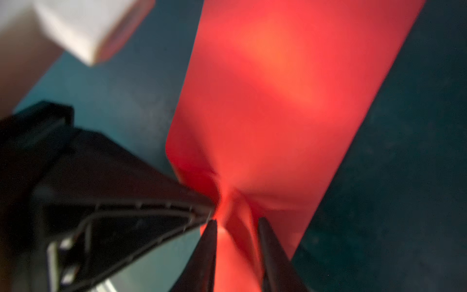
What's the forward offset of the red paper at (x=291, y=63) from the fingertips along the tool axis? Use mm.
~25 millimeters
With depth held fixed, what translation aligns the gripper with the red paper? Use mm.
right by 29 millimeters and up by 81 millimeters
